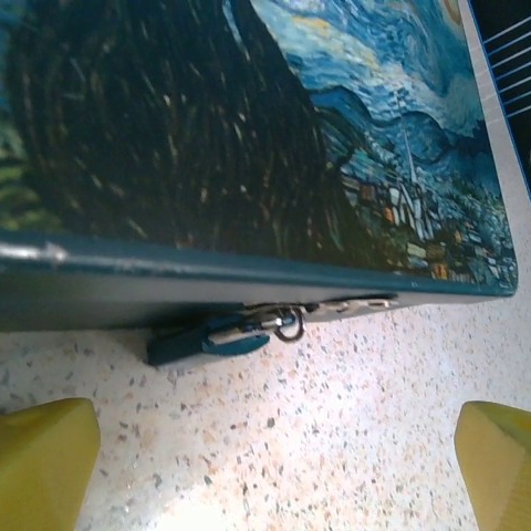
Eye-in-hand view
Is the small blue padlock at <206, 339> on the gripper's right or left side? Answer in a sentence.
With the gripper as reference, the small blue padlock at <206, 339> sits to the left.
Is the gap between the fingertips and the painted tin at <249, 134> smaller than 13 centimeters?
Yes.
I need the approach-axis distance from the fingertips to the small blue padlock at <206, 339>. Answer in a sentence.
The forward offset of the small blue padlock at <206, 339> from the gripper's fingertips along the tool axis is 0.7 inches.
